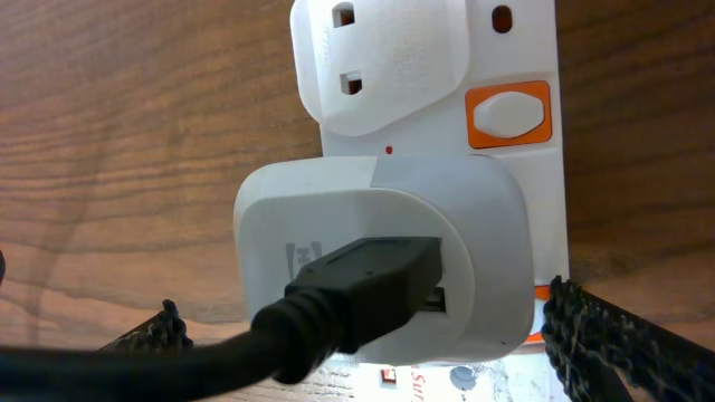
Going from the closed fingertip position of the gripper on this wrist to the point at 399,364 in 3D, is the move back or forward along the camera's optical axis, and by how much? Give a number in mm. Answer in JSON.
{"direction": "back", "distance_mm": 22}

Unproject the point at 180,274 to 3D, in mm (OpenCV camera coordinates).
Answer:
(-83, 36, 172)

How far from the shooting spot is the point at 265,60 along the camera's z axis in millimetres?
140

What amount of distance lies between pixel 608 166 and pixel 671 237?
26 mm

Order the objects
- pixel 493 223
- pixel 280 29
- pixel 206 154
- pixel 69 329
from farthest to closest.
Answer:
pixel 69 329
pixel 206 154
pixel 280 29
pixel 493 223

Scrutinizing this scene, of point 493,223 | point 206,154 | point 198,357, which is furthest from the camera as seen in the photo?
point 206,154

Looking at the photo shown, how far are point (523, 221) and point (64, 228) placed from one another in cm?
23.2

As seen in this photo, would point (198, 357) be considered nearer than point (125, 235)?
Yes

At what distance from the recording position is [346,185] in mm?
72

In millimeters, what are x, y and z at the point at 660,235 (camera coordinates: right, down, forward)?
(88, 10, 103)

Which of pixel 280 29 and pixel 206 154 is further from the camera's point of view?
pixel 206 154

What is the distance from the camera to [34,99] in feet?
0.628

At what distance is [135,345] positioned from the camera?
3.00 inches

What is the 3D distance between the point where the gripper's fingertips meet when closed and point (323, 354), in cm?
5.9

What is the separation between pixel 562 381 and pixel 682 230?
59 millimetres

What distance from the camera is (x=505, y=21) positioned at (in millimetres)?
88

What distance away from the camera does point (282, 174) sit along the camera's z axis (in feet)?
0.265

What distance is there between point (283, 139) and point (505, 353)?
10.6 centimetres

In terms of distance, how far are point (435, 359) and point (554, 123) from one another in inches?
2.54

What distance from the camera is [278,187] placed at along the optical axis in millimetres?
79

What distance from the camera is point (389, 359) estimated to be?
7.3 centimetres

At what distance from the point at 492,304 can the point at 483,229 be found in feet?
0.046

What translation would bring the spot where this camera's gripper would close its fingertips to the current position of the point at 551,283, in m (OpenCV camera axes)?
(0.053, -0.013, 0.001)

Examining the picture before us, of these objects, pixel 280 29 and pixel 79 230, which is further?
pixel 79 230

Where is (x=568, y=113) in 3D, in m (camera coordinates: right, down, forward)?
(0.063, -0.026, 0.107)

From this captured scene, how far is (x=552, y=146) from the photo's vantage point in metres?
0.092

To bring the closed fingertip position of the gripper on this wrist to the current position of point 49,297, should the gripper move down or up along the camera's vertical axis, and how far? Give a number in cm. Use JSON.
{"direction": "down", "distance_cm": 2.3}
